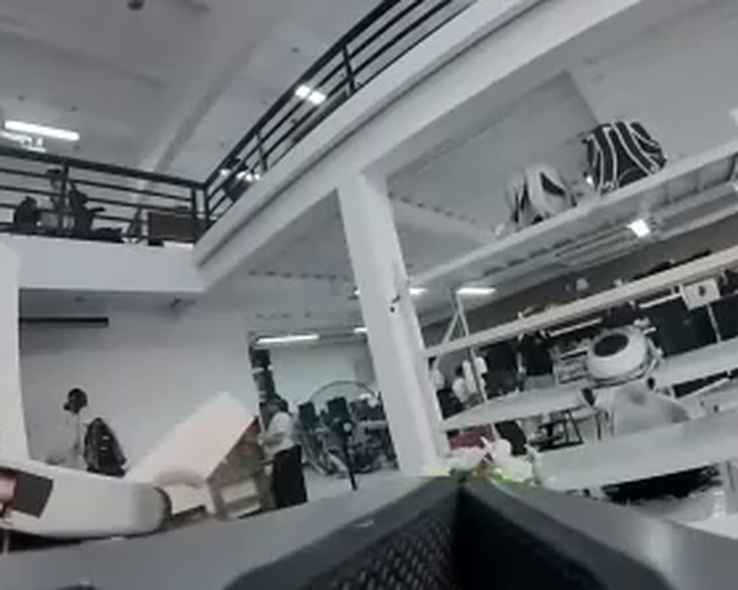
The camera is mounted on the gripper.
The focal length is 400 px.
The depth of point (x=212, y=218) is 4.7 metres.
As for point (x=659, y=284) and point (x=683, y=197), the farther away is point (x=683, y=197).
The z-distance from the camera to point (x=342, y=255) is 4.6 metres.
Point (x=659, y=284) and point (x=358, y=59) sit about 2.8 metres from each other.
The distance from the camera to point (x=506, y=27) comes out to 1.7 metres.
